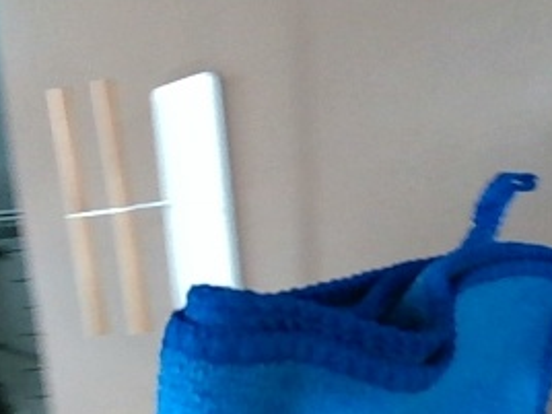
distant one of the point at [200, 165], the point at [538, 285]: the point at [200, 165]
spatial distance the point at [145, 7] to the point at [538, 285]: 30.3 in
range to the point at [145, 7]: 34.5 in
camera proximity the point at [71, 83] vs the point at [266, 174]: the point at [266, 174]
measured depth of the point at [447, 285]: 6.2 in
